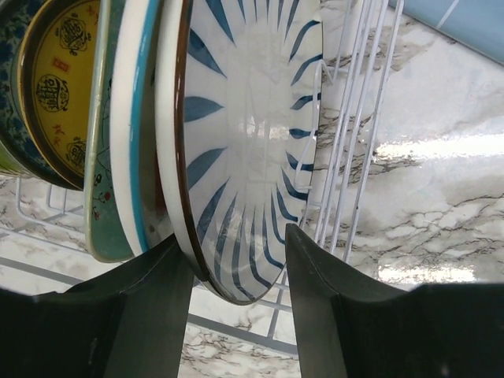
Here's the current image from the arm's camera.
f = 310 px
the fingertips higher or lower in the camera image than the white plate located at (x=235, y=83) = lower
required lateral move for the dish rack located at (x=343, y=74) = right
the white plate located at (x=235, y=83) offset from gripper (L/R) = 3 millimeters left
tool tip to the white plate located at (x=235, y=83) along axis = 53 millimeters
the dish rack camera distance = 268 millimeters
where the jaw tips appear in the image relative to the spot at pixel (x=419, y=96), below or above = below
